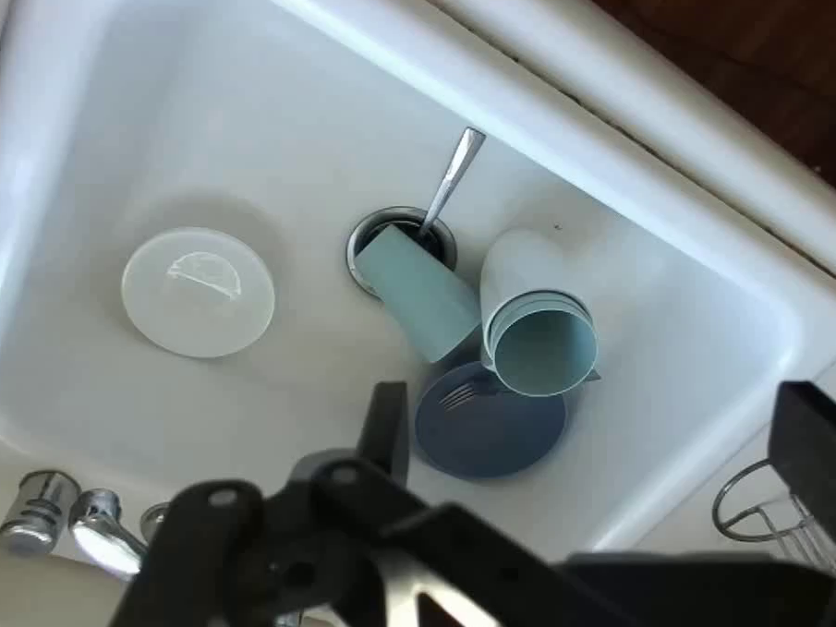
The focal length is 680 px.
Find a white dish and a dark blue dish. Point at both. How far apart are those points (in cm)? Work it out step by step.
White dish: pixel (199, 292), depth ≈ 67.0 cm
Dark blue dish: pixel (491, 431), depth ≈ 80.8 cm
Offset across the image ≈ 33.5 cm
Depth offset = 80.8 - 67.0 = 13.8 cm
Distance = sqrt(offset across the image^2 + depth offset^2) = sqrt(33.5^2 + 13.8^2) = 36.2 cm
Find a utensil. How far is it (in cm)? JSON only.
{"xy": [455, 171], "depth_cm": 64.7}
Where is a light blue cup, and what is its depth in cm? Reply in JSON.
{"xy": [419, 292], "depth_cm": 65.7}
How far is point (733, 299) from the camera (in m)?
0.629
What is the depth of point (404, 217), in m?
0.677
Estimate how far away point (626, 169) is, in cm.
45.4
